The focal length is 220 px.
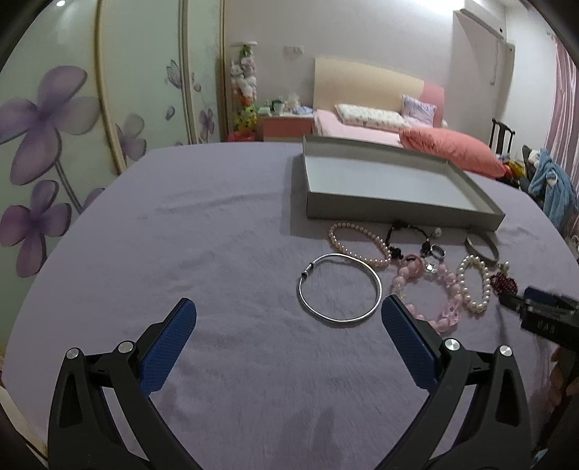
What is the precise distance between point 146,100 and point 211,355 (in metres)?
1.179

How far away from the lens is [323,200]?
0.759 ft

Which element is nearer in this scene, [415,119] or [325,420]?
[325,420]

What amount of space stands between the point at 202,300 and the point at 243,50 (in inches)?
85.32

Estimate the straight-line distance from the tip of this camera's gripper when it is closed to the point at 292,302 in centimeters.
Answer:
4.5

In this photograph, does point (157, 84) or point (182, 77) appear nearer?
point (157, 84)

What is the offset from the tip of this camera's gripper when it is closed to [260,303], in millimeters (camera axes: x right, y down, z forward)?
(-22, 19, 39)

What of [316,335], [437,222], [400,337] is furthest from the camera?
[437,222]

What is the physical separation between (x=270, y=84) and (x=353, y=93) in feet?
2.660

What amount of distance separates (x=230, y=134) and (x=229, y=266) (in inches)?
85.25

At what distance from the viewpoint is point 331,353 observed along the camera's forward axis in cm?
14.0

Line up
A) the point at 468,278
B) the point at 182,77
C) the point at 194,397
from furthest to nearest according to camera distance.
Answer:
the point at 182,77 > the point at 468,278 > the point at 194,397

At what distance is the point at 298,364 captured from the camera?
13.3 centimetres

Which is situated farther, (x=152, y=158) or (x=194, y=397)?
(x=152, y=158)

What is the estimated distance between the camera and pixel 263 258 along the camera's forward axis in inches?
8.06

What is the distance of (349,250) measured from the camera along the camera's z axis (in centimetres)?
21.6

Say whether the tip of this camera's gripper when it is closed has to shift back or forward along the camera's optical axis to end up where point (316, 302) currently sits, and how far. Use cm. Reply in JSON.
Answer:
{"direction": "forward", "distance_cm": 4.2}

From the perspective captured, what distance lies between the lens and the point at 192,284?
0.178 meters

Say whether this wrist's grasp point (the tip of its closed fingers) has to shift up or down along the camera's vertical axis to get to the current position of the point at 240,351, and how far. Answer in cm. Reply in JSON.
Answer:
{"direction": "down", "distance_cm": 4.7}

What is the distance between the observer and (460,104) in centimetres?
170.0

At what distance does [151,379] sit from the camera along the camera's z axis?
5.6 cm

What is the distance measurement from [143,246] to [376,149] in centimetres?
41.1

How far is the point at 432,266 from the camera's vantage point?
0.195 meters

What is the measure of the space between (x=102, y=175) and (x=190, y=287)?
0.741 m

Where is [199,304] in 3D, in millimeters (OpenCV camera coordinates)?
(-73, 56, 165)

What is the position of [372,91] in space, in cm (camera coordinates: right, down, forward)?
(82.0, -141.5, 175.9)

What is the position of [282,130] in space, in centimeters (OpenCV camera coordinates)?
(-5.4, -93.1, 184.0)
